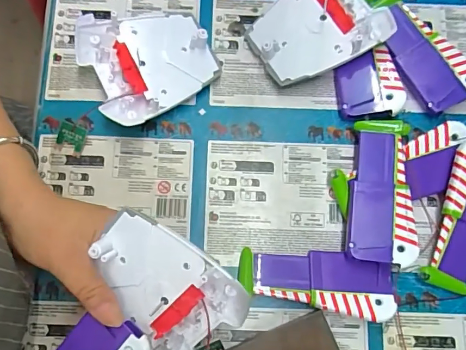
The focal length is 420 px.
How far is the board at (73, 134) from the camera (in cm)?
36.3
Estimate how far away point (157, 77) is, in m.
0.352
